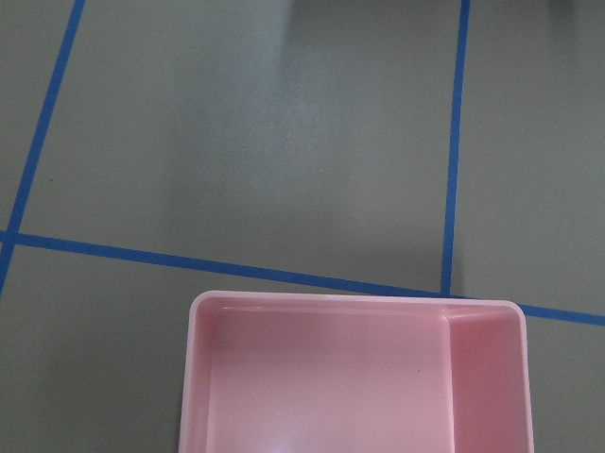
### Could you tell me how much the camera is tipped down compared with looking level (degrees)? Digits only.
77

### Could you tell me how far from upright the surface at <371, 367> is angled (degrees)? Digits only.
90

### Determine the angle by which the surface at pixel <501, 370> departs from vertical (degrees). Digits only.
4

